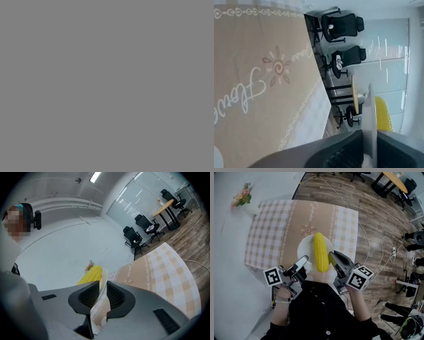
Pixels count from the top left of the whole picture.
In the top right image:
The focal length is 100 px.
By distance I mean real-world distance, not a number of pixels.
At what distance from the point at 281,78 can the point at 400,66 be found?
301.8 centimetres

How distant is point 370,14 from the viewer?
6.178 ft

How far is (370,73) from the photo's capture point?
101.77 inches

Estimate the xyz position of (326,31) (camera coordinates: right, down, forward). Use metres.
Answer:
(0.079, -0.934, 1.803)

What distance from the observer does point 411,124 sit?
3.05 metres

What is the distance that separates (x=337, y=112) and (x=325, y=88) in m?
1.08

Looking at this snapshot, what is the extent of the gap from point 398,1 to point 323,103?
2.12 meters

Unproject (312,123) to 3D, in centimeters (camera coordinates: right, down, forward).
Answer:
(-3.3, 16.2, 43.6)

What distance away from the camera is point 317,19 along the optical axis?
2.33 meters

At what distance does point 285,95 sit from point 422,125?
15.871 feet

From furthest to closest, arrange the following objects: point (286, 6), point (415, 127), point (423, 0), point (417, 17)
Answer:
point (415, 127)
point (417, 17)
point (423, 0)
point (286, 6)

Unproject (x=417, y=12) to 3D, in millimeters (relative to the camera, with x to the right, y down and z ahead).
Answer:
(2165, -1848, 1403)

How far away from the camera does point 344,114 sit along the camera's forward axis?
10.864 feet

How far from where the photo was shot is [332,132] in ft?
8.51

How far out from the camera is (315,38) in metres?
2.11

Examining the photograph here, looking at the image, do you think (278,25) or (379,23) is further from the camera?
(379,23)

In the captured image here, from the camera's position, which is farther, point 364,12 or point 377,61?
point 377,61

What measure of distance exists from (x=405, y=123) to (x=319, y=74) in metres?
4.57

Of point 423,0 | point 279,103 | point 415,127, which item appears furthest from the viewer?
point 415,127

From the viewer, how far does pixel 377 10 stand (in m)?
1.77

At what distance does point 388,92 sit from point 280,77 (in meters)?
3.24

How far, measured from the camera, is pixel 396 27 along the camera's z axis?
181.3 centimetres
